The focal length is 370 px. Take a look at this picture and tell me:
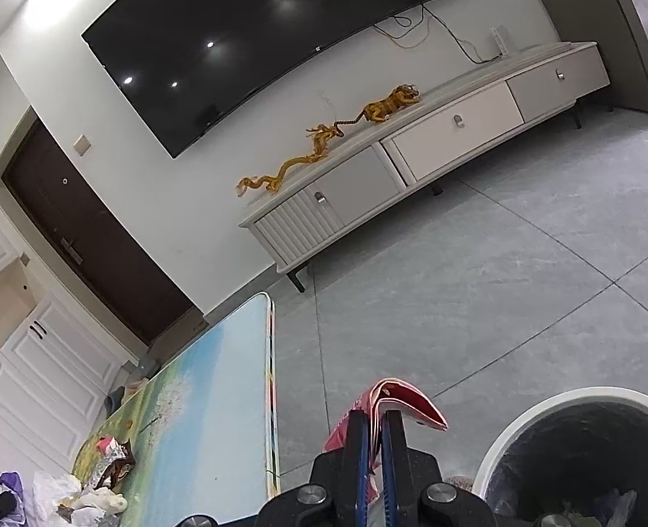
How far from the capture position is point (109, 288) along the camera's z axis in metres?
2.553

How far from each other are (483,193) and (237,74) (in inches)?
44.99

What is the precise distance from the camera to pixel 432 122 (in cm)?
135.0

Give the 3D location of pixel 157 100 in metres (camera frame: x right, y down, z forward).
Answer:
(-0.756, -0.751, 1.427)

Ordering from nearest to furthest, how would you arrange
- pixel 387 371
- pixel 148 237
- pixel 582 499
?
pixel 582 499, pixel 387 371, pixel 148 237

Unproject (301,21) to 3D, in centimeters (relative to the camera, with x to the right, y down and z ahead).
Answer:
(-13.1, -105.8, 135.5)

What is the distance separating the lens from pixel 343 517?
6.8cm

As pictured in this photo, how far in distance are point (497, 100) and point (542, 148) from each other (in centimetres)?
30.5

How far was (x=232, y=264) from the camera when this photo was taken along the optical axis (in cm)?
187.8

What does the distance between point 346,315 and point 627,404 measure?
39.95 inches

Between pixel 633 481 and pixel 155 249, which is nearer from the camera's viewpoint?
pixel 633 481

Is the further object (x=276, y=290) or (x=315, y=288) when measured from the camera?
(x=276, y=290)

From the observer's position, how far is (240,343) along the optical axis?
43.8cm

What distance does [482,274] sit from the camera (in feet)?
3.266

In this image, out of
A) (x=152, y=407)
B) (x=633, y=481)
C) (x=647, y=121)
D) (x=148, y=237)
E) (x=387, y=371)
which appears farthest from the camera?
(x=148, y=237)

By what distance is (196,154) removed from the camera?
1.617 metres

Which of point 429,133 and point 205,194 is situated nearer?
point 429,133

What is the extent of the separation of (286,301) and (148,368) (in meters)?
1.196

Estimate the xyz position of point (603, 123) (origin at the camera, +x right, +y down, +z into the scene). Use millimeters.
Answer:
(1223, -717, 1250)

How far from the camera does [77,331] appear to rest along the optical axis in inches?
91.72

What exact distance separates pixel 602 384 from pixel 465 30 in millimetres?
1639

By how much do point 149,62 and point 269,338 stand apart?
1560 mm

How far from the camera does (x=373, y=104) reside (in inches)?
57.87
